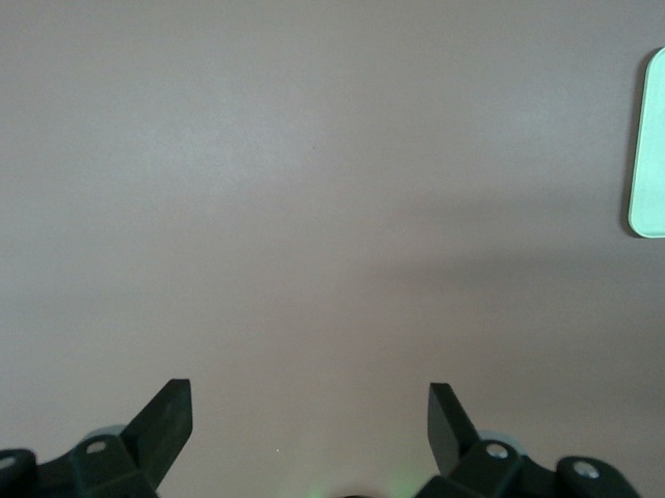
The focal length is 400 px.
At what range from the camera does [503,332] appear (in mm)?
635

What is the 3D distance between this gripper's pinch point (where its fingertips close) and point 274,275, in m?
0.476

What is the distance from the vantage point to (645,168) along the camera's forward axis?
0.575m

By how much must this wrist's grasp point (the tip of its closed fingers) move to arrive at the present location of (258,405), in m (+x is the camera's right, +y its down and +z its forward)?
(-0.120, 0.193, 0.511)

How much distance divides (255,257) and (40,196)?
0.348m

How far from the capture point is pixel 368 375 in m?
0.657

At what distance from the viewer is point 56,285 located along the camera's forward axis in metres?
0.648

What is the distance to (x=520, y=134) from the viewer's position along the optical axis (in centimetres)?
57.7

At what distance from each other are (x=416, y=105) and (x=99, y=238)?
526 mm

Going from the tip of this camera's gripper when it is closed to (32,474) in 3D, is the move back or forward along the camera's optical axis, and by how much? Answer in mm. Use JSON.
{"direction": "back", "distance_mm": 66}

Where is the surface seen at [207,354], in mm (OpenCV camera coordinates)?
(-212, 166, 661)

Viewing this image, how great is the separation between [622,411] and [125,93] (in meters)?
0.922

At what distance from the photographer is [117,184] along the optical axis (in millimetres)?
613

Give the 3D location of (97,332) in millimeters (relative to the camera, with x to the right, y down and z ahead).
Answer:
(-395, 131, 661)

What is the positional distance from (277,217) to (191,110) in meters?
0.200

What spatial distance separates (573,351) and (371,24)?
58.2cm

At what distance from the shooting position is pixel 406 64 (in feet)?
1.851

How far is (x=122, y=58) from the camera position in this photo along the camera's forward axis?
576 millimetres

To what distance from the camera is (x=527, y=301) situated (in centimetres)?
62.4

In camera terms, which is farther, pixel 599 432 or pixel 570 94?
pixel 599 432

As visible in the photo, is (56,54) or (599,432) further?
(599,432)

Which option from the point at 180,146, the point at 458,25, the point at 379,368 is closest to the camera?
the point at 458,25

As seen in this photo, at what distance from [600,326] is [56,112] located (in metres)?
0.893

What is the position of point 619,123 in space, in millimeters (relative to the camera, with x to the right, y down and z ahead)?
(405, -185, 569)

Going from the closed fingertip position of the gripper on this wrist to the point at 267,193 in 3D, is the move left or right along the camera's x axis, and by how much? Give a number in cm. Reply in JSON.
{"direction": "left", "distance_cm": 9.2}

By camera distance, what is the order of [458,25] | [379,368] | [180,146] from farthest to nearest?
1. [379,368]
2. [180,146]
3. [458,25]
